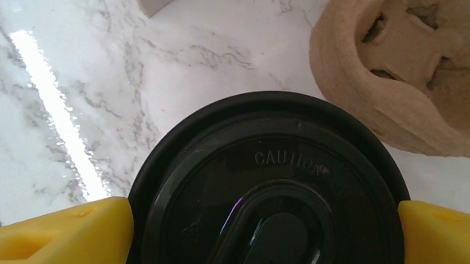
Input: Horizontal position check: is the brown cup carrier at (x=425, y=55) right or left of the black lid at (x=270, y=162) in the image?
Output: right
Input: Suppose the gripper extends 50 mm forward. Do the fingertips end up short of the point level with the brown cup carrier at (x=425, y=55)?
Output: yes
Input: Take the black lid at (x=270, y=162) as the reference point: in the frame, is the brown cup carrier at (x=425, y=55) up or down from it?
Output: up
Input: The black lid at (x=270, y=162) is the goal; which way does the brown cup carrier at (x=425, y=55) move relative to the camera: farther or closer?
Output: closer
